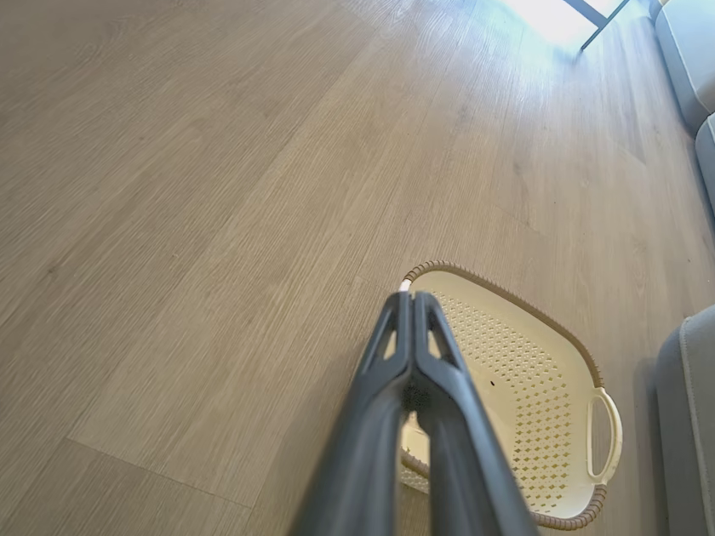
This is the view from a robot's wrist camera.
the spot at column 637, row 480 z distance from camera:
62.8 centimeters
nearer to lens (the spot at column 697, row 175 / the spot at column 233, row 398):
the spot at column 233, row 398
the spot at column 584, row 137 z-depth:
110.9 centimeters
